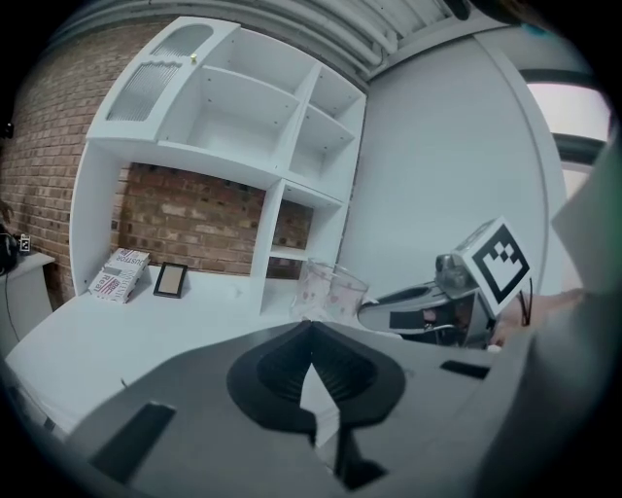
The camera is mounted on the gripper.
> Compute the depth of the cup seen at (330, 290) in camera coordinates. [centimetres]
15.2 centimetres.
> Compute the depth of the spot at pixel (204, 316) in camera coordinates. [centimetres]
41.4 centimetres.
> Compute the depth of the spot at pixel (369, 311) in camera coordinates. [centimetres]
15.4 centimetres.
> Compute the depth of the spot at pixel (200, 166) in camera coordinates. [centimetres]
42.9 centimetres.
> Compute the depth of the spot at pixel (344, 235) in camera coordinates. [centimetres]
105.5 centimetres.
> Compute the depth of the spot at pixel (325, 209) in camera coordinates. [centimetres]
69.9 centimetres.
